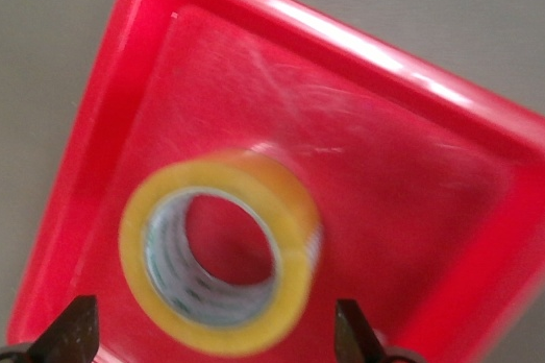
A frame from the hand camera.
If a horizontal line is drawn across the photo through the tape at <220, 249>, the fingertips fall below it.
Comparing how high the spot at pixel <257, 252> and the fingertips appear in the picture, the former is higher.
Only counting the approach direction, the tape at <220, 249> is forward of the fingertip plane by 0.11 m.
